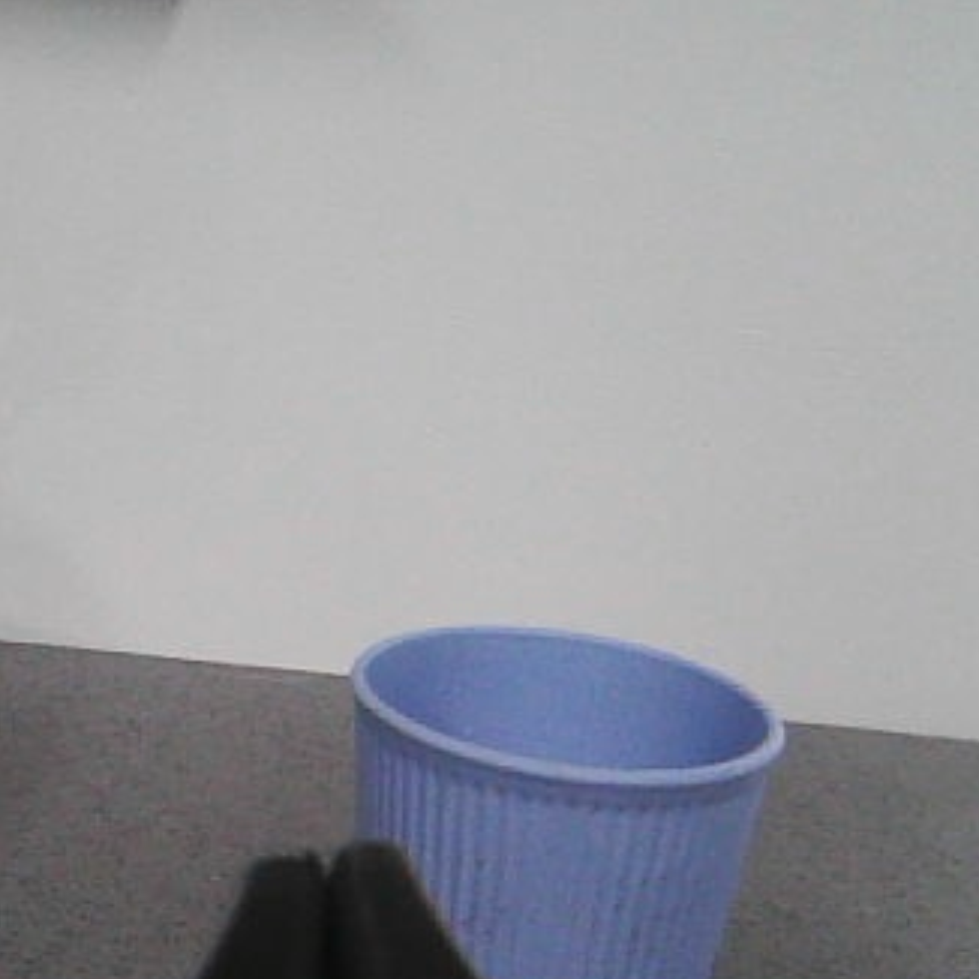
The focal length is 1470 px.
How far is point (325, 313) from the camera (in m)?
0.571
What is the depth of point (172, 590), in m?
0.606
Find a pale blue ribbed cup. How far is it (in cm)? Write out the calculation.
Location: (566, 779)
Edges: (359, 814), (721, 926)
Size in pixels = √((721 − 359)² + (926 − 814)²) = 379 px
Physical size ≈ 7.0 cm
Distance = focal length × physical size ÷ size in pixels = 1470 × 7.0 ÷ 379 = 27.2 cm
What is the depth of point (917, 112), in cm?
53.5
